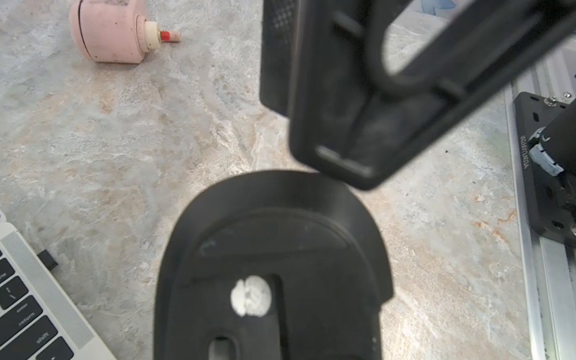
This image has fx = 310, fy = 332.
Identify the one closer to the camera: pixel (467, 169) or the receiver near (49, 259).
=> the receiver near (49, 259)
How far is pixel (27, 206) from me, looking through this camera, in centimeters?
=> 24.0 cm
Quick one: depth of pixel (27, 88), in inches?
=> 12.6 in
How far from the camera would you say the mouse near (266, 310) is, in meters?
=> 0.071 m
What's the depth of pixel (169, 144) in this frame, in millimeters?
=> 300 mm
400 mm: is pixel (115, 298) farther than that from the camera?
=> nope
